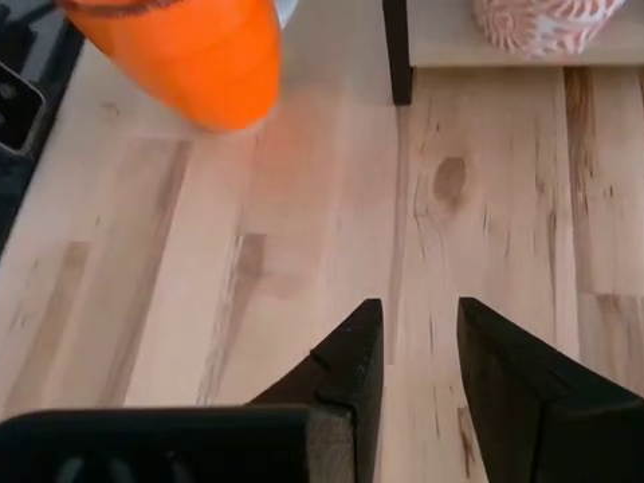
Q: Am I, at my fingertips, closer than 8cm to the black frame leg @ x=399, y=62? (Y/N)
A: N
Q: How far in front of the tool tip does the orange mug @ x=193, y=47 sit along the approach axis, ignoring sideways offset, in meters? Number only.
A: 0.102
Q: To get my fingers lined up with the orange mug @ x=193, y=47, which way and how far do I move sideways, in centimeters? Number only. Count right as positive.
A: -9.0
